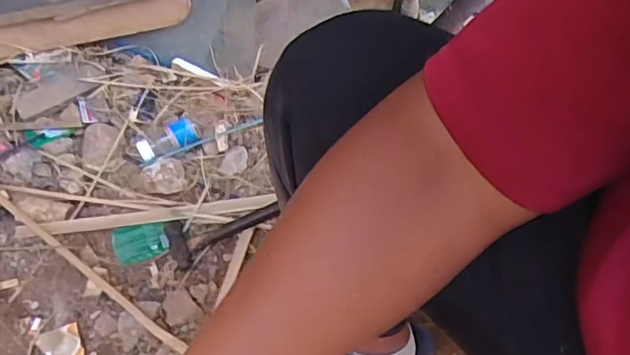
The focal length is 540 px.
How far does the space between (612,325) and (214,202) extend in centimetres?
62.4

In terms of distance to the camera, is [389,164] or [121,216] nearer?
[389,164]

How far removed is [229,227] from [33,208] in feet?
0.929

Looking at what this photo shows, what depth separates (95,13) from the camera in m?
0.859

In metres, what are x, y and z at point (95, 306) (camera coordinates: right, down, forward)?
(-0.288, 0.169, 0.732)

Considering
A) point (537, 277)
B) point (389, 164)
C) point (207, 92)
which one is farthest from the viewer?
point (207, 92)

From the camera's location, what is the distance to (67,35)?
35.03 inches

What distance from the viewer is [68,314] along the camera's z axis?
0.719 m

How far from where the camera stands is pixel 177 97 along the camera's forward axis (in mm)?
898

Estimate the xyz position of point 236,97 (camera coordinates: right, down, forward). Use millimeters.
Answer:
(-132, -134, 913)

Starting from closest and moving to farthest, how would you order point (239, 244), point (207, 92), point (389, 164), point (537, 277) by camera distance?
point (389, 164) → point (537, 277) → point (239, 244) → point (207, 92)

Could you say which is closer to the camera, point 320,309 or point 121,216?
point 320,309

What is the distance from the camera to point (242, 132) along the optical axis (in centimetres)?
88.7

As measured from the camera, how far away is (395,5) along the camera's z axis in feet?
3.494

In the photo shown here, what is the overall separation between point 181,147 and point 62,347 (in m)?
0.318

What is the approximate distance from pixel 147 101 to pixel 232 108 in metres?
0.138

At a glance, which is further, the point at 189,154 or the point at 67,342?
the point at 189,154

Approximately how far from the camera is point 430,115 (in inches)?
10.89

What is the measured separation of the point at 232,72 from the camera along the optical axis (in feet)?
3.050

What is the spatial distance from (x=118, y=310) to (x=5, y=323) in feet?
0.462

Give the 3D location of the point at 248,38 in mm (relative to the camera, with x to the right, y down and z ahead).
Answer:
(-114, -239, 929)

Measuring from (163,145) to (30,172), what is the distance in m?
0.202

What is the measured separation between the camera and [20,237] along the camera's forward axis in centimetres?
78.0
